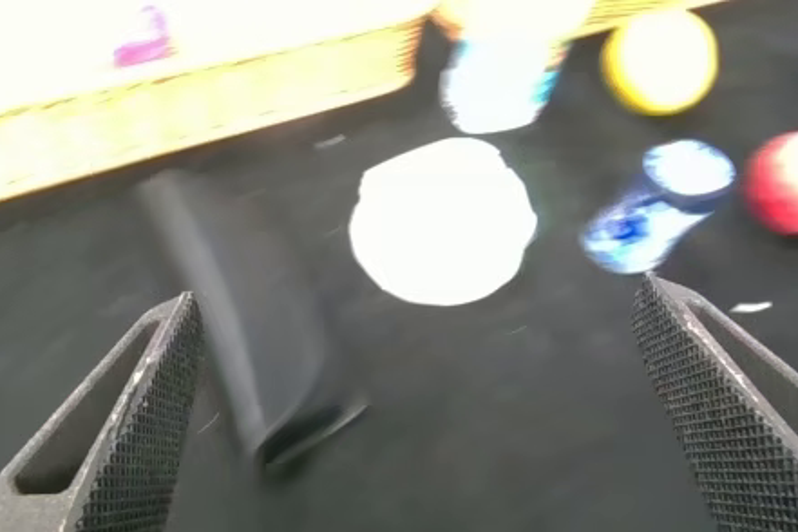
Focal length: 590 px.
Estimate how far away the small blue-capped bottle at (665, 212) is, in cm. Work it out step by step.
True span ≈ 4.4 cm
Edges: (630, 184), (686, 229)
Span in the image = √((686 − 630)² + (229 − 184)²) = 72 px
Depth = focal length × true span ÷ span in the image = 590 × 4.4 ÷ 72 = 36.1 cm
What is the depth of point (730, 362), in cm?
9.3
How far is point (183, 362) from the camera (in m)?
0.111
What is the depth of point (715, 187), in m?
0.334
